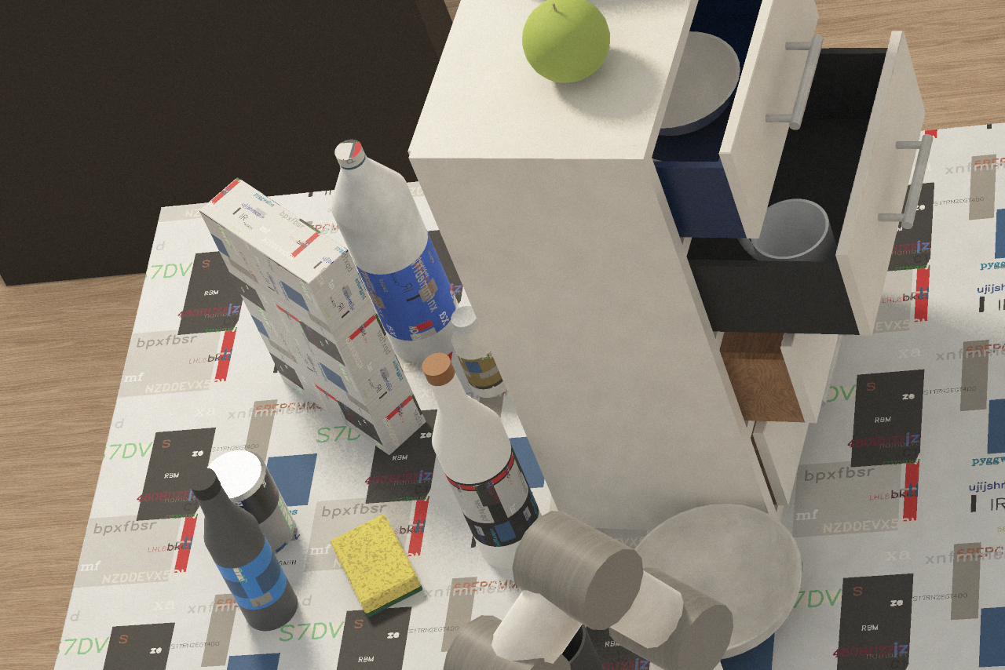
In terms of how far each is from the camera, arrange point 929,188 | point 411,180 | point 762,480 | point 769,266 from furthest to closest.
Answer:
point 411,180
point 929,188
point 762,480
point 769,266

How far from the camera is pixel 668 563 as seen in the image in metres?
3.81

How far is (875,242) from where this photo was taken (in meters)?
3.56

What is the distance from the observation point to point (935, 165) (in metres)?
4.10

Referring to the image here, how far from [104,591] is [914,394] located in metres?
0.92

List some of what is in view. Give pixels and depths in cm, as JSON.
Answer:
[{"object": "sponge", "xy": [376, 565], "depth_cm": 390.9}, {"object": "bowl", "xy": [731, 565], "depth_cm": 380.5}]

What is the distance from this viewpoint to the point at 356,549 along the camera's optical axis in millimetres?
3930

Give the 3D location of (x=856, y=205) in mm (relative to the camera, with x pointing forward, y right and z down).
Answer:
(3507, 341, -125)

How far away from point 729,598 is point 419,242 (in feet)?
1.78

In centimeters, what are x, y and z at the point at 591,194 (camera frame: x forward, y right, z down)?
(345.3, 8.5, -13.3)

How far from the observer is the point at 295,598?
3.93 metres

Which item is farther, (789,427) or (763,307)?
(789,427)

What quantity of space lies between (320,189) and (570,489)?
1.45 m

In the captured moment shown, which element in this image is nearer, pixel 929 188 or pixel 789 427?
pixel 789 427

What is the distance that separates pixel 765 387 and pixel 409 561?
0.49m

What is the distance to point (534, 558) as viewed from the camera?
3365 millimetres

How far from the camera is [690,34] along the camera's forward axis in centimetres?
362.8

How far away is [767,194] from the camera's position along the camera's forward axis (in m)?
3.51
